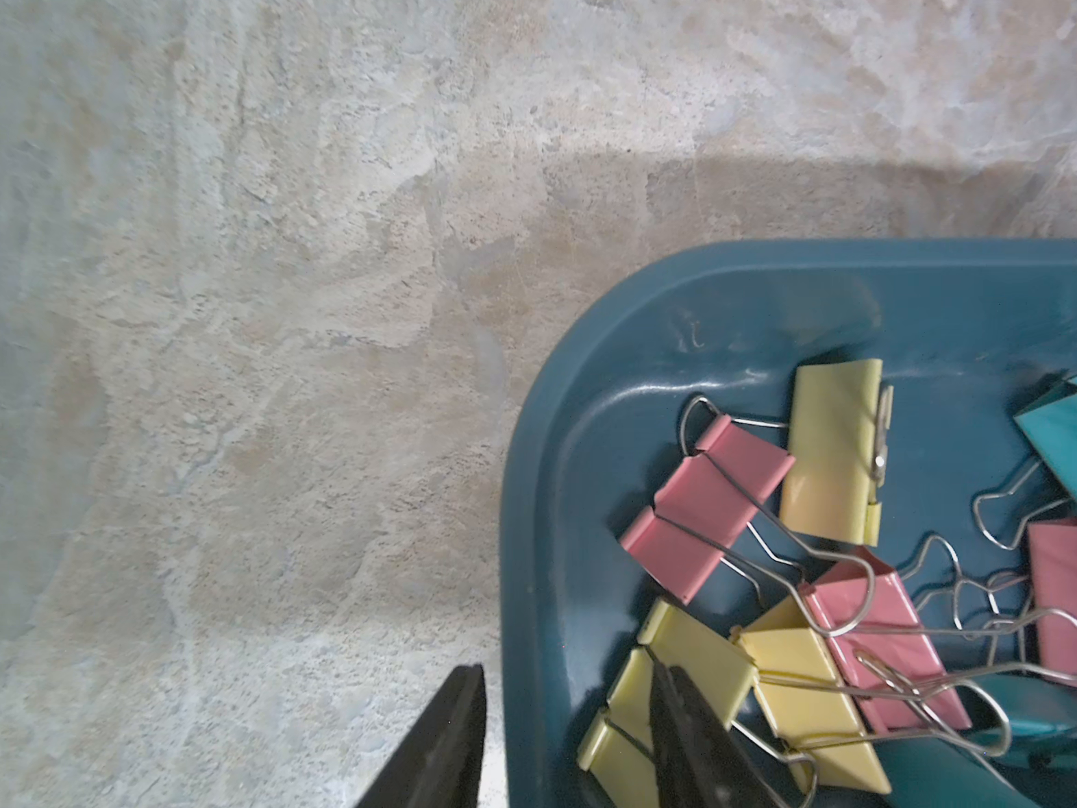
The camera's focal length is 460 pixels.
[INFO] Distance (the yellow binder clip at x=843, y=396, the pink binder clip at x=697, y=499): 5.0 cm
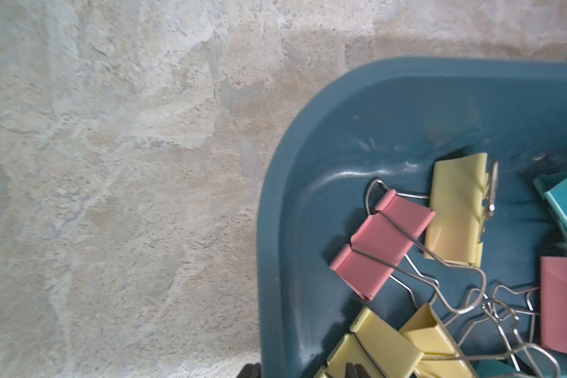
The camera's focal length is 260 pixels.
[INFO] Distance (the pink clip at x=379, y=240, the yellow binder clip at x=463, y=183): 4.8 cm
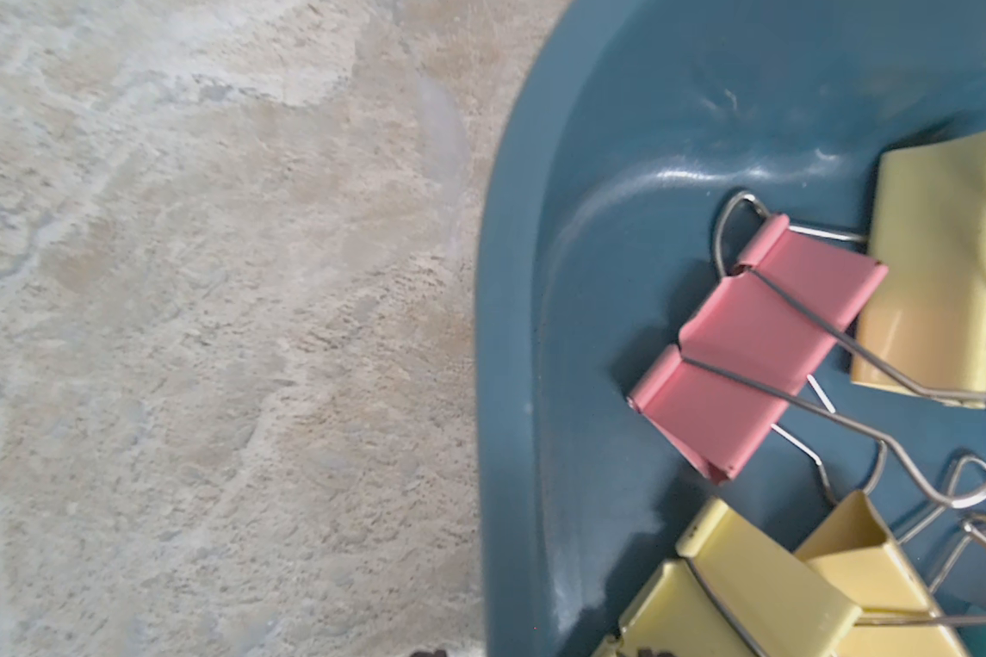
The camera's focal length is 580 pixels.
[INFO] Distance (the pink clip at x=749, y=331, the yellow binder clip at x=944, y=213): 4.7 cm
